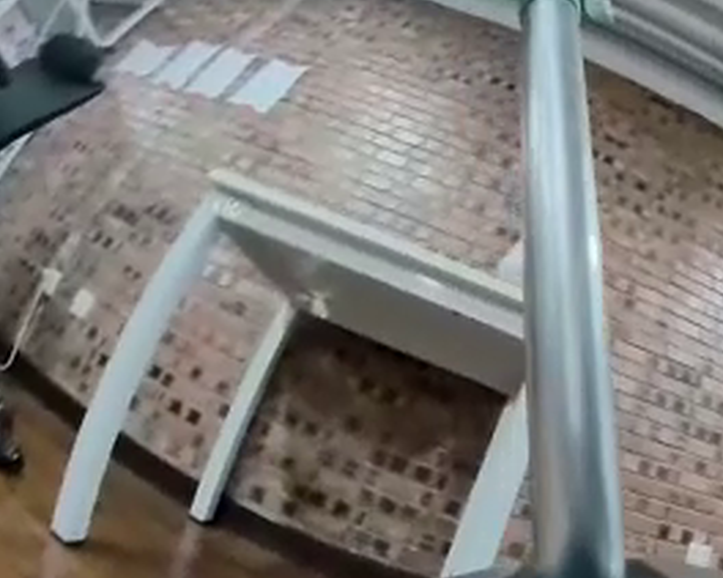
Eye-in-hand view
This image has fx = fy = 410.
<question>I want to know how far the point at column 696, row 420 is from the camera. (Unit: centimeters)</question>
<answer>97.5</answer>
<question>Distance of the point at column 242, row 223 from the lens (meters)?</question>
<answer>0.867</answer>
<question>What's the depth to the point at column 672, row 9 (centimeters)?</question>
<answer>131.5</answer>
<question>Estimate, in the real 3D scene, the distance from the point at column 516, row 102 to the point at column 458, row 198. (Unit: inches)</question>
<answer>22.0</answer>
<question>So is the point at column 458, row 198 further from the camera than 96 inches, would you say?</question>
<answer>No.</answer>
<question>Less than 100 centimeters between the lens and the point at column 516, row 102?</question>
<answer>No.</answer>
